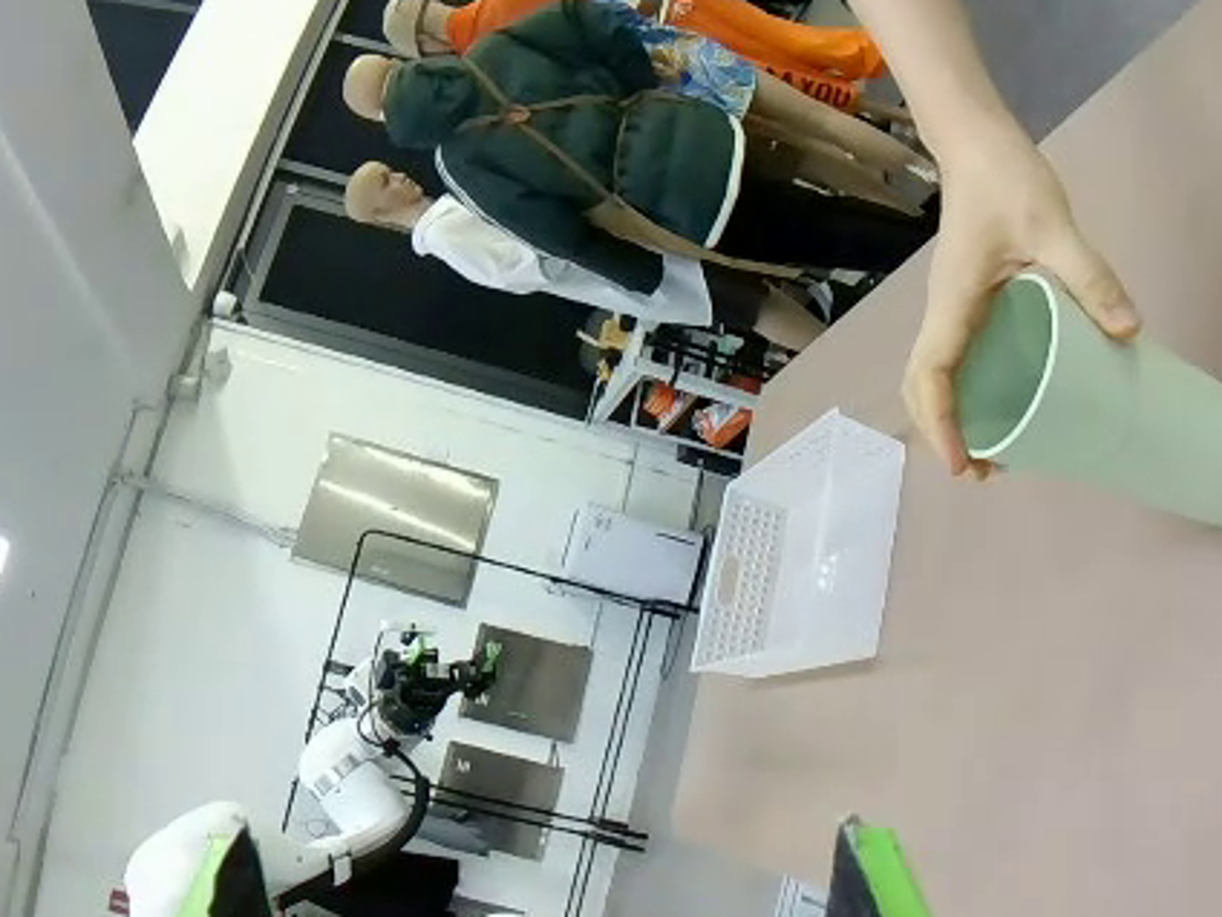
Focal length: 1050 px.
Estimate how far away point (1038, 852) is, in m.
0.55
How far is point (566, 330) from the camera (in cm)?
450.1
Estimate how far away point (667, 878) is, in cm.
358.5
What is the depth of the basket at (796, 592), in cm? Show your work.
True size: about 22.7 cm
Edge pixels: (783, 669), (821, 418)
Size in pixels = sqrt((821 - 783)^2 + (669 - 418)^2) = 254 px
Distance = focal length * true size / size in pixels = 1050 * 22.7 / 254 = 93.8 cm
